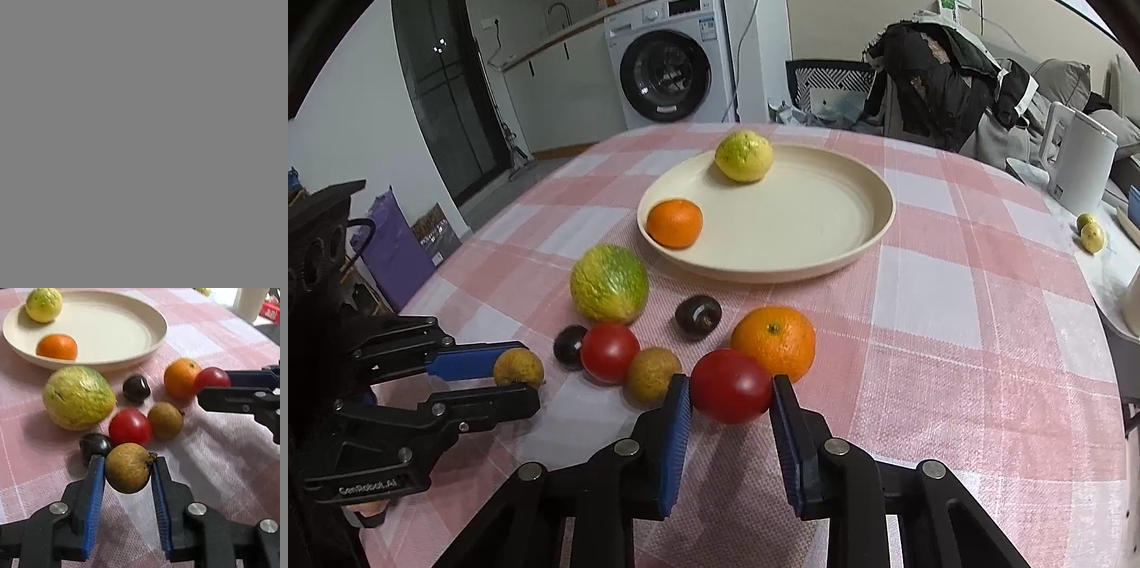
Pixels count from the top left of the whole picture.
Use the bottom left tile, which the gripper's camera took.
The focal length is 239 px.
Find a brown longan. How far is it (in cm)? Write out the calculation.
Location: (129, 472)
Opposite edges: (121, 493), (134, 443)
Size in pixels = sqrt((134 - 121)^2 + (493 - 443)^2) = 52 px
Actual size: about 2.7 cm
Distance from the camera = focal length * actual size / size in pixels = 239 * 2.7 / 52 = 12.4 cm
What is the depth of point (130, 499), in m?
0.151
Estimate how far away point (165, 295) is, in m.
0.440
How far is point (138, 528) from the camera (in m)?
0.137
